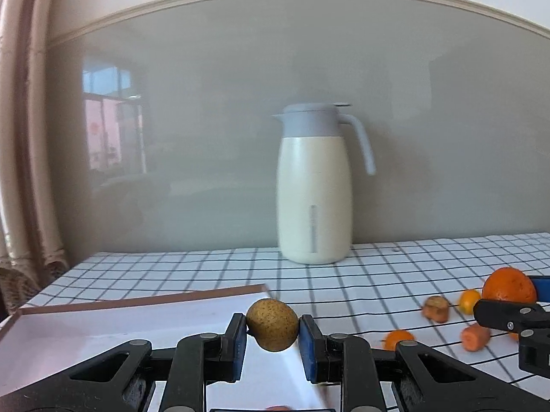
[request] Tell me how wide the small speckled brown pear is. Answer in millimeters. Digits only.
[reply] 27
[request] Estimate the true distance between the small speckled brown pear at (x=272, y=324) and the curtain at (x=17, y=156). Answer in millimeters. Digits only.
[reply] 728
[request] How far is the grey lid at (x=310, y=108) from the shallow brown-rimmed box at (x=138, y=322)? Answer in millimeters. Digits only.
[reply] 410
